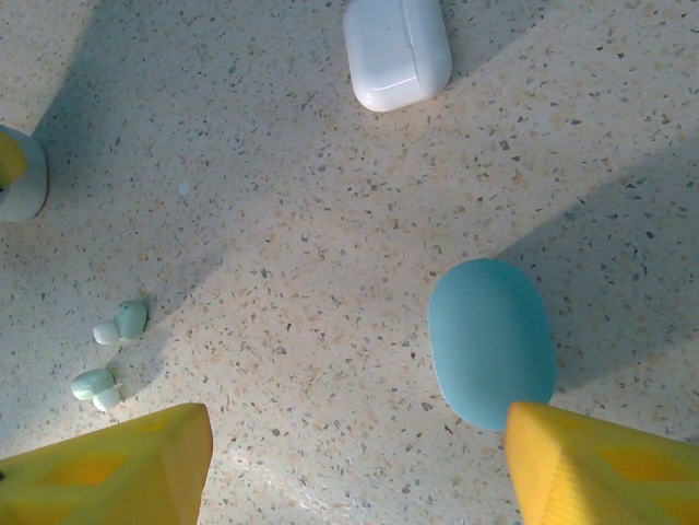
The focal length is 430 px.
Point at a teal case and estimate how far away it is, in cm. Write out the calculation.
Position in the image: (492, 341)
Endpoints: (432, 356), (550, 332)
Size in the image = sqrt((550 - 432)^2 + (356 - 332)^2) = 120 px
Physical size: about 4.1 cm
Depth = focal length * physical size / size in the image = 430 * 4.1 / 120 = 14.7 cm
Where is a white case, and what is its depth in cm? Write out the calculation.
Position in the image: (397, 44)
Endpoints: (347, 59), (449, 45)
Size in the image = sqrt((449 - 347)^2 + (59 - 45)^2) = 103 px
Physical size: about 4.5 cm
Depth = focal length * physical size / size in the image = 430 * 4.5 / 103 = 18.8 cm
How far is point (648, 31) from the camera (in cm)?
16.8
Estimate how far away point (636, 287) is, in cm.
15.6
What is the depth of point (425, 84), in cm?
17.9
